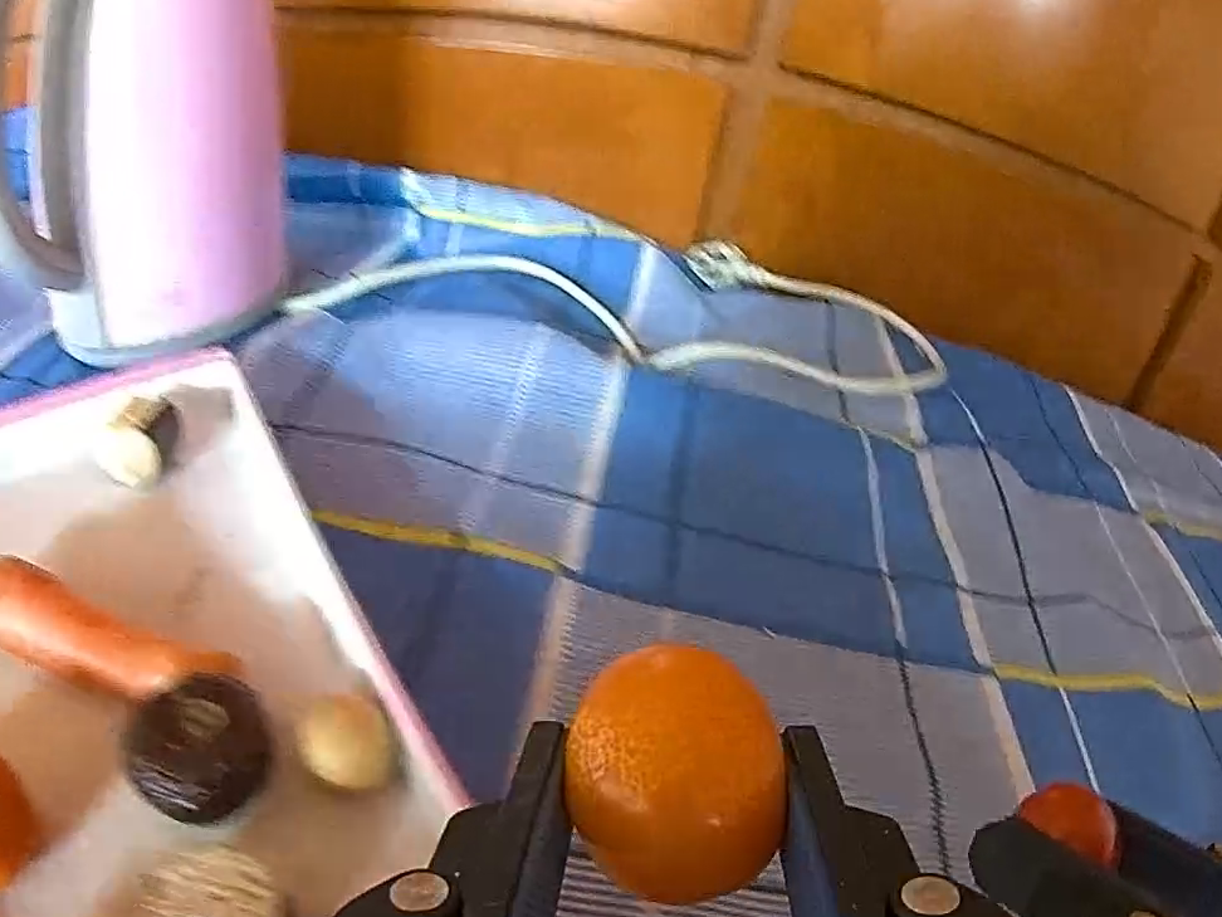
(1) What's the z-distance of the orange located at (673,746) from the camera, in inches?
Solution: 4.0in.
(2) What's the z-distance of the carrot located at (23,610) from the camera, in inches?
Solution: 6.7in.
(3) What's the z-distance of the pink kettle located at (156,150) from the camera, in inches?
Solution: 10.0in.
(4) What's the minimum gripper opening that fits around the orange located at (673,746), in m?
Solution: 0.031m.
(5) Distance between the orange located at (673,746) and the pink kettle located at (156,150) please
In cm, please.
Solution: 34.0cm.
